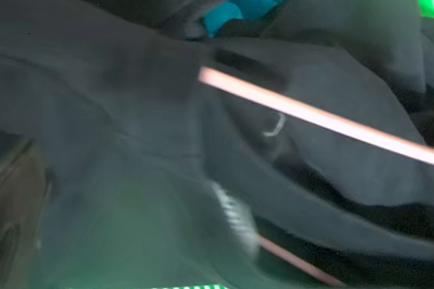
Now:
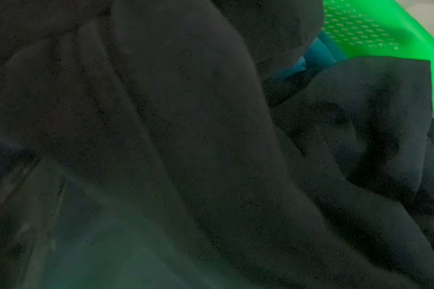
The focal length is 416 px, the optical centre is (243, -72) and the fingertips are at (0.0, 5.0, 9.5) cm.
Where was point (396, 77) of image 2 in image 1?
out of view
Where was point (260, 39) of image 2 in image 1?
out of view
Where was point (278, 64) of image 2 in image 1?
out of view
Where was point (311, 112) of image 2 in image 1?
[290, 44]
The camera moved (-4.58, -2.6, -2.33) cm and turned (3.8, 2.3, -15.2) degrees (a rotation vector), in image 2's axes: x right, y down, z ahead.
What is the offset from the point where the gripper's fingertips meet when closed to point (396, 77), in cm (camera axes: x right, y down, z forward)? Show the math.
Same point in image 1: out of view, so can't triangulate
Depth by eye ≈ 27.7 cm
Right of the camera ≈ 10.2 cm
Down from the camera ≈ 9.3 cm
From the fingertips = (right, down, depth) - fingertips = (10.2, 9.3, 27.7) - (0.0, 5.0, 9.5) = (10.2, 4.3, 18.2) cm
Between the fingers? no
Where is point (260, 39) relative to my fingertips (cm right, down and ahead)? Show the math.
Same point in image 1: out of view, so can't triangulate
Depth by eye ≈ 21.5 cm
Right of the camera ≈ 0.9 cm
Down from the camera ≈ 5.3 cm
From the fingertips = (right, down, depth) - fingertips = (0.9, 5.3, 21.5) - (0.0, 5.0, 9.5) = (0.9, 0.3, 12.0) cm
Between the fingers? no
